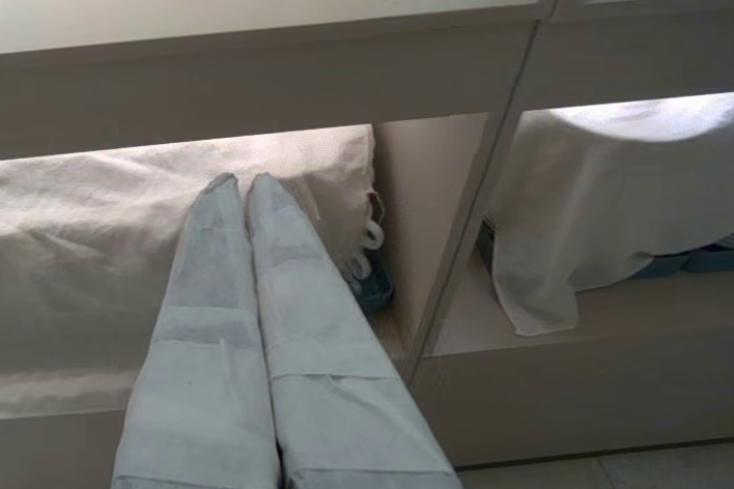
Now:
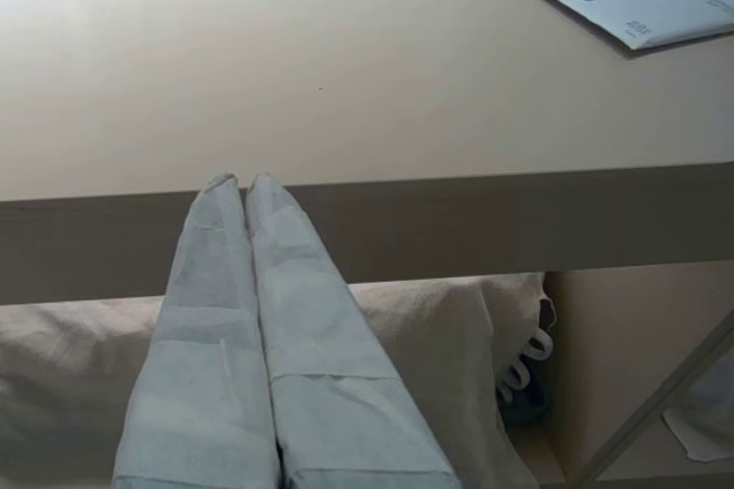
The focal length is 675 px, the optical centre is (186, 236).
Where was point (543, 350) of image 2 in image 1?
[376, 240]
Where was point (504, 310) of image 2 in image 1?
[331, 202]
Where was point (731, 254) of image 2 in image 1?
[435, 107]
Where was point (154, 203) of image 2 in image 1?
out of view
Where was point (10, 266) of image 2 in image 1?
out of view
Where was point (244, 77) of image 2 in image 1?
out of view
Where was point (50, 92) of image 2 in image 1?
out of view
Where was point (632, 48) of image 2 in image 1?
out of view
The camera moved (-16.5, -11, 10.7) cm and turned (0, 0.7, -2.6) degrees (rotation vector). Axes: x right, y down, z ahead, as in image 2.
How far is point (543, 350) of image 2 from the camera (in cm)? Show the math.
Match in image 1: (376, 240)
Lens distortion: small
Without the rotation = (376, 240) rotated by (0, -0.7, 2.6) degrees = (367, 248)
Shift in x = 367 − 543 = -176 px
Pixels from centre = 367 − 186 = 181 px
Depth = (focal length × move right − pixels from centre × move ahead) / shift = (675 × (-16.5) − 181 × 10.7) / (-176) = (-11137.5 − 1936.7) / (-176) = -13074.2 / (-176) = 74.3 cm
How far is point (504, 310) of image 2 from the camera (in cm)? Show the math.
Match in image 1: (331, 202)
Lens distortion: small
Without the rotation = (331, 202) rotated by (0, -0.7, 2.6) degrees = (324, 208)
Shift in x = 324 − 504 = -180 px
Pixels from centre = 324 − 186 = 138 px
Depth = (focal length × move right − pixels from centre × move ahead) / shift = (675 × (-16.5) − 138 × 10.7) / (-180) = (-11137.5 − 1476.6) / (-180) = -12614.1 / (-180) = 70.1 cm
